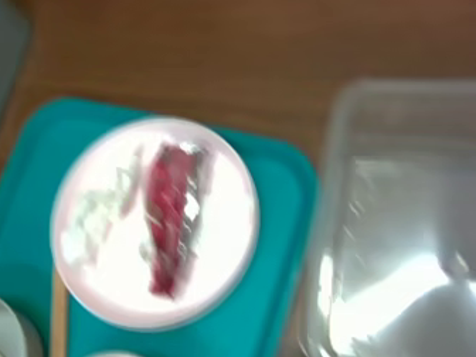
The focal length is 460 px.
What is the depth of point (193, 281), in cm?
38.7
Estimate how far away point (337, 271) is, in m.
0.36
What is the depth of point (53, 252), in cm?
41.1
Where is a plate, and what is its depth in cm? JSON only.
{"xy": [106, 276], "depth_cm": 41.1}
